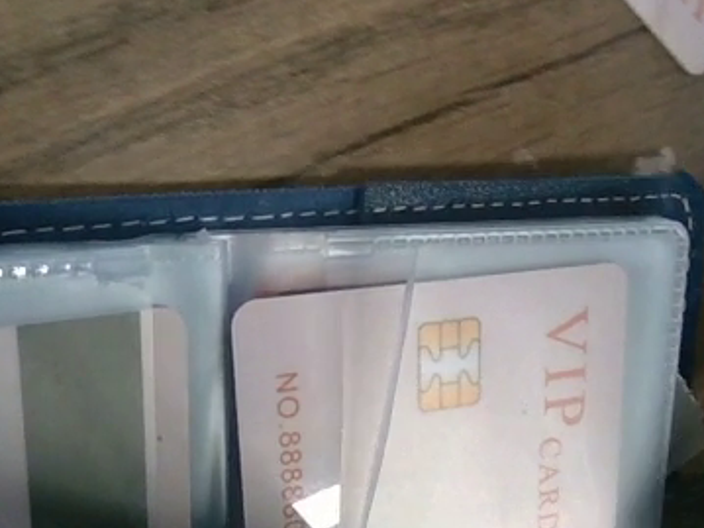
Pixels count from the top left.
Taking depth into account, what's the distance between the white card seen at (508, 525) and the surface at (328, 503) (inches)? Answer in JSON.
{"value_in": 1.1}
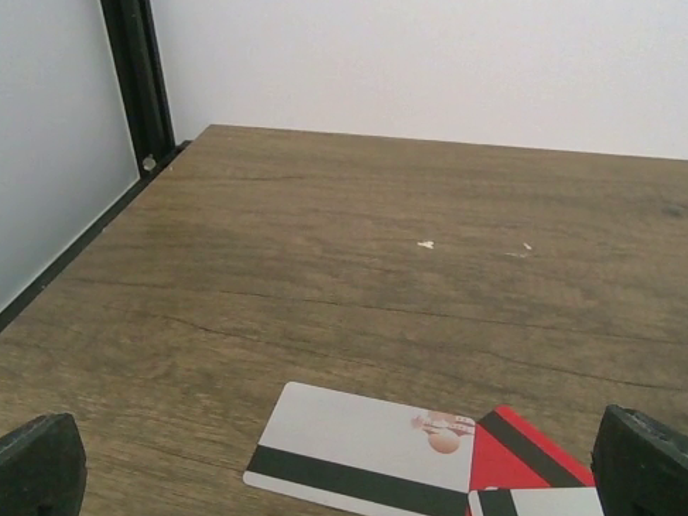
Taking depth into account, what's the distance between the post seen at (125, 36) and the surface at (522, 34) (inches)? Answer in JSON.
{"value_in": 12.8}
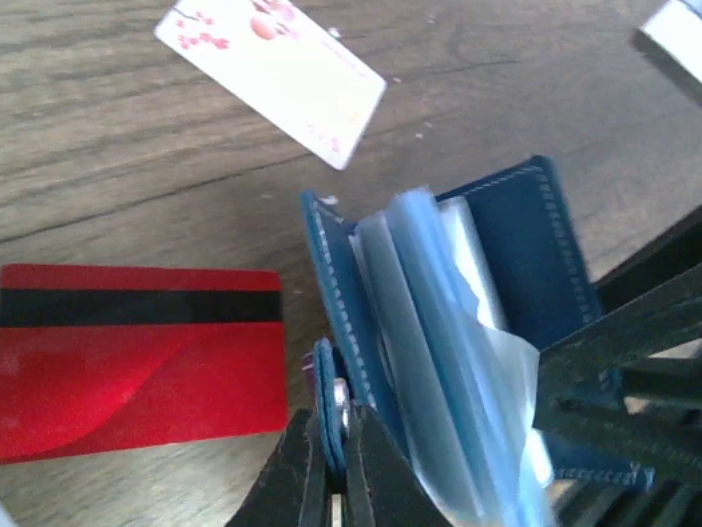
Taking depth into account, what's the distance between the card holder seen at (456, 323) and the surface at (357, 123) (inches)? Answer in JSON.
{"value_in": 4.5}
